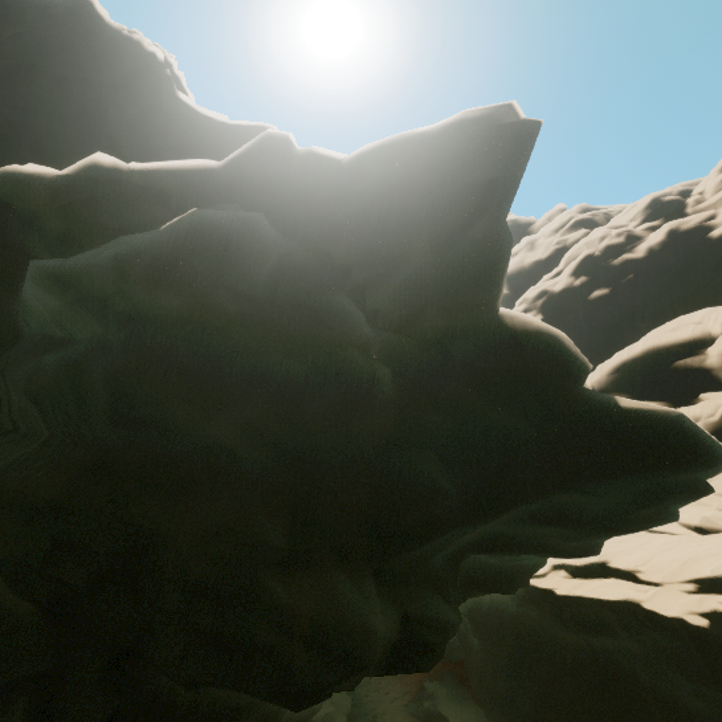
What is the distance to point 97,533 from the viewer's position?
4542 millimetres

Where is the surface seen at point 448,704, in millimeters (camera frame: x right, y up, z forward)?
(4571, -18212, 23517)

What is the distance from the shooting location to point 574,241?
63415 mm

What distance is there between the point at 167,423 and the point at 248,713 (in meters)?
3.34

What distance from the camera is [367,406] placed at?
4837 millimetres

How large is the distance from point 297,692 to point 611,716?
61.0 feet

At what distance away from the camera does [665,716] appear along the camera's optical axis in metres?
15.2

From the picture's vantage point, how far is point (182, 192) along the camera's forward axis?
655cm

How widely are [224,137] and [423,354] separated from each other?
3772 cm

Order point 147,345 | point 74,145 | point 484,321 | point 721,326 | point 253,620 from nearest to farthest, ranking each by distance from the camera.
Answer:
point 253,620 < point 147,345 < point 484,321 < point 721,326 < point 74,145

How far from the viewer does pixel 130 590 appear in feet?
15.6

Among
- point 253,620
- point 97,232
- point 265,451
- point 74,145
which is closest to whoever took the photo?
point 253,620

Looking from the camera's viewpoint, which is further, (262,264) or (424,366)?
(424,366)

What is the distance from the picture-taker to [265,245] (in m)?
4.97

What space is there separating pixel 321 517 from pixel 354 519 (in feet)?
1.30

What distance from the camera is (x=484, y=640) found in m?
20.1

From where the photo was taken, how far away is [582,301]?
46.5 metres

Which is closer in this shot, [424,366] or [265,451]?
[265,451]

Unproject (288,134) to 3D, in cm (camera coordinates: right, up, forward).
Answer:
(-118, 365, 664)

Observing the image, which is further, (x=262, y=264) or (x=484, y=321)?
(x=484, y=321)

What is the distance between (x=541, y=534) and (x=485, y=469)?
193cm

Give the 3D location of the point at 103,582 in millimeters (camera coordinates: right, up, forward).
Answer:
(-2889, -2473, 4672)

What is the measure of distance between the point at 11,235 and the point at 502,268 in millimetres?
7632
